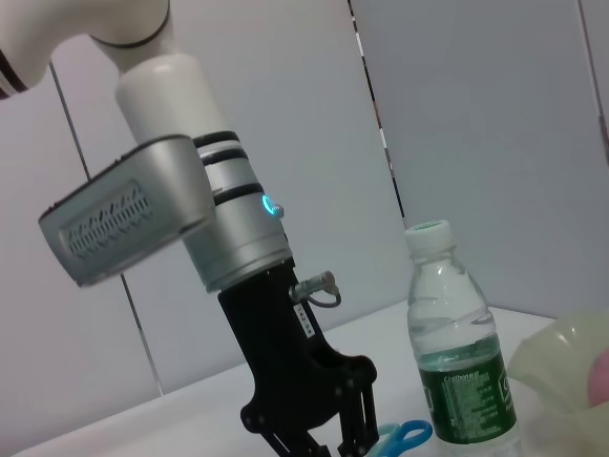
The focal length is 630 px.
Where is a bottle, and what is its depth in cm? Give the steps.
Position in the image: (452, 323)
Edges: (416, 360), (498, 340)
Size in the image = √((498 − 416)² + (360 − 340)²) = 84 px
True size ≈ 5.7 cm
Distance from the camera = focal length × true size / size in the image = 630 × 5.7 / 84 = 42.8 cm
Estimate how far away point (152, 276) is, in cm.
82.3
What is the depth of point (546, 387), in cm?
44.6
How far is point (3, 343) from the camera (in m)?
0.76
